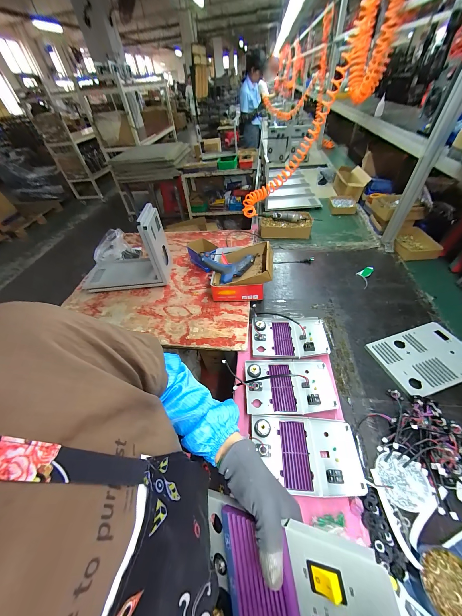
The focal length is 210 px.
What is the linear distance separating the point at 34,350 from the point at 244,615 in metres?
0.369

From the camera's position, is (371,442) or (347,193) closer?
(371,442)

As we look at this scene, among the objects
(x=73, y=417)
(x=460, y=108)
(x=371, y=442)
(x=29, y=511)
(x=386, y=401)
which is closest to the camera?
(x=29, y=511)

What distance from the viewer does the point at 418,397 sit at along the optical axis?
1.812 feet

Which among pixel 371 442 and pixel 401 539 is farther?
pixel 371 442

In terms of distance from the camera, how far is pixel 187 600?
0.224 m

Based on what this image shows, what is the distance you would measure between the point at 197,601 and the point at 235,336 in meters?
0.555

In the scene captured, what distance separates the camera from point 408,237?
3.605 feet

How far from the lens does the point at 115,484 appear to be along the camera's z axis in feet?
0.582

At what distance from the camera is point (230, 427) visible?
323 millimetres

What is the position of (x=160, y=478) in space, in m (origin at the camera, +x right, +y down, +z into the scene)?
(-0.072, 0.174, 0.217)

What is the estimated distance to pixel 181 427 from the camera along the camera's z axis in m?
0.343

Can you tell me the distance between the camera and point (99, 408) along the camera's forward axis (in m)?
0.189

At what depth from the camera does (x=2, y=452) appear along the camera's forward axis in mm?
131

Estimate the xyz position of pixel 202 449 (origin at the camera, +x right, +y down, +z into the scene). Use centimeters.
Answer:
(-4.1, 20.9, 31.5)

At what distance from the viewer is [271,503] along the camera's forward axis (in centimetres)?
23.2

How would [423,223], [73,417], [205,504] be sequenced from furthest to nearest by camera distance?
[423,223] > [205,504] > [73,417]

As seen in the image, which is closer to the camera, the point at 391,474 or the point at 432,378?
the point at 391,474

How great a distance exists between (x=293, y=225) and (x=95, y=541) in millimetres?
1276

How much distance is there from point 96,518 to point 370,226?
152.6 centimetres

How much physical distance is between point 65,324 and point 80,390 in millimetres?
62

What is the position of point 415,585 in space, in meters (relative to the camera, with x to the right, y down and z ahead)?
(0.317, 0.477, 0.367)

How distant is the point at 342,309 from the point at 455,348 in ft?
1.076
